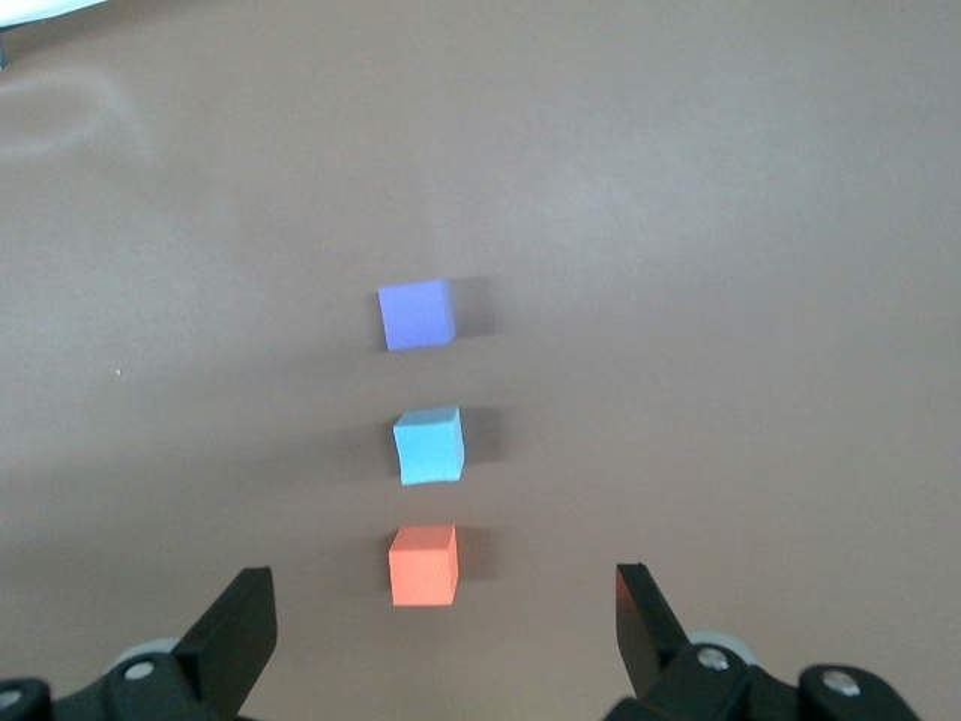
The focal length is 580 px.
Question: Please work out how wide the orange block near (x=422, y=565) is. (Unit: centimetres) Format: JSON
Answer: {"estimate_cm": 7.2}

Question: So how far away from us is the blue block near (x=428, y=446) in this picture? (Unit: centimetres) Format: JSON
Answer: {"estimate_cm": 56.8}

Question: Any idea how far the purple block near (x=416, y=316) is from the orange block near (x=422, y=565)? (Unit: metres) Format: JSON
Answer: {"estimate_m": 0.253}

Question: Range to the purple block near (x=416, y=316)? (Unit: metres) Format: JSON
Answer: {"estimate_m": 0.545}

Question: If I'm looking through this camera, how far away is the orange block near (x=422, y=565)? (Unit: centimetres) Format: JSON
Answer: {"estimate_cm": 58.9}

